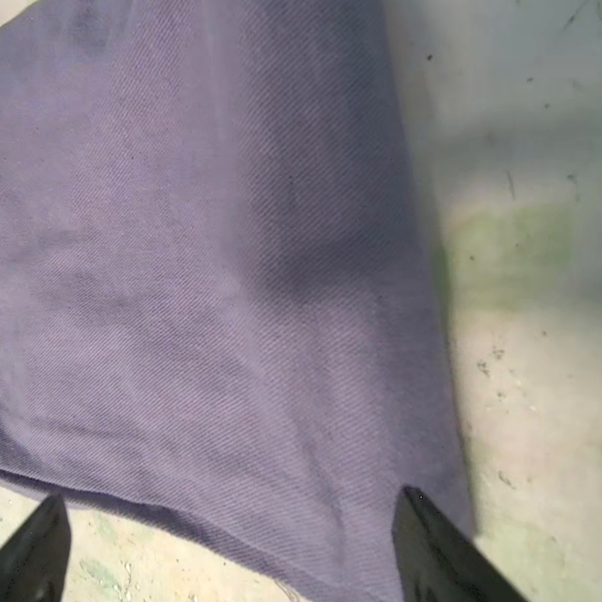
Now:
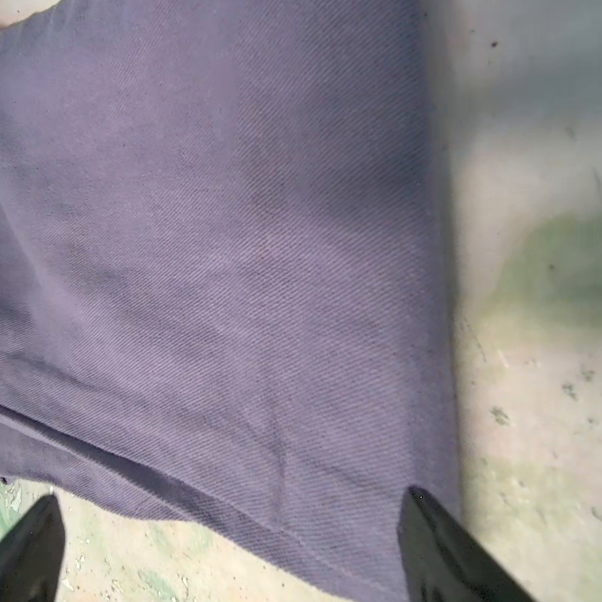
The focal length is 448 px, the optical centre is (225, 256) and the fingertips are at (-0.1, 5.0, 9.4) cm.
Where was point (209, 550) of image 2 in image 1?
[153, 535]
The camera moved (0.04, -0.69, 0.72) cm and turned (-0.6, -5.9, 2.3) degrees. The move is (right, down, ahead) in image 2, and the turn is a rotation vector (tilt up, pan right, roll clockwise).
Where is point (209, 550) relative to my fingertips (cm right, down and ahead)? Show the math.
Same point in image 1: (153, 535)
Lens distortion: small
Without the rotation = (153, 535) rotated by (0.6, 5.9, -2.3) degrees = (211, 528)
Disparity in y = 528 - 550 = -22 px
Pixels from centre = 528 - 256 = 272 px
Depth = (focal length × move down - pixels from centre × move ahead) / disparity = (448 × (-0.69) - 272 × 0.72) / (-22) = (-309.12 - 195.84) / (-22) = -504.96 / (-22) = 23.0 cm
Right of the camera ≈ -0.8 cm
Down from the camera ≈ 14.1 cm
From the fingertips = (right, down, depth) - fingertips = (-0.8, 14.1, 23.0) - (-0.1, 5.0, 9.4) = (-0.7, 9.1, 13.6) cm
Is that point where the fingertips would close? no
